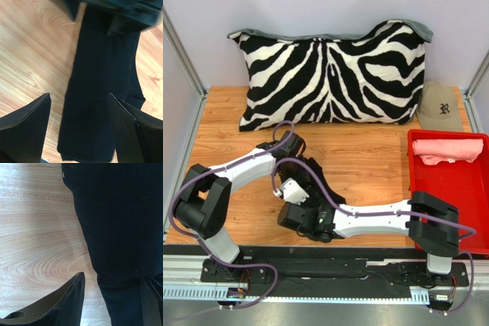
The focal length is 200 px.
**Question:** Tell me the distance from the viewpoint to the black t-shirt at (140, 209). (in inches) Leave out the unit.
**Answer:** 4.5

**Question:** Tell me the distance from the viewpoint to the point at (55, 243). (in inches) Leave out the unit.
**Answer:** 6.2

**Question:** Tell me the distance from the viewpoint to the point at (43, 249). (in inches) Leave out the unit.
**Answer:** 6.2

